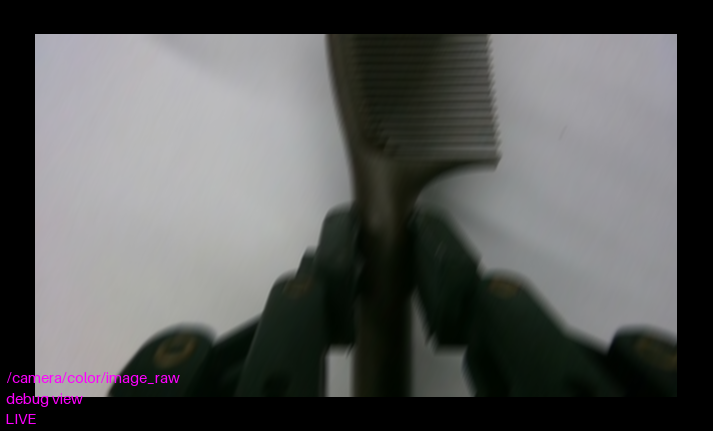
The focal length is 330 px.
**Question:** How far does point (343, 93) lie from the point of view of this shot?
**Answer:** 8.6 cm.

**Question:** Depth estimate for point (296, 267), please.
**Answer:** 13.5 cm.

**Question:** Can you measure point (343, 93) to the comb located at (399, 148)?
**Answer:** 2.1 cm.

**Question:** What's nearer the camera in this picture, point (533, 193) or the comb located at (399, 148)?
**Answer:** The comb located at (399, 148).

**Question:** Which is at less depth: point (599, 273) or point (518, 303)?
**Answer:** Point (518, 303).

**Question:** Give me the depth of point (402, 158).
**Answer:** 8.2 cm.

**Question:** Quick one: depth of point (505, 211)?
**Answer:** 12.8 cm.

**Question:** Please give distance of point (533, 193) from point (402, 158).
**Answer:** 7.4 cm.

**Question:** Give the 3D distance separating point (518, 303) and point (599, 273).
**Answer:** 8.5 cm.

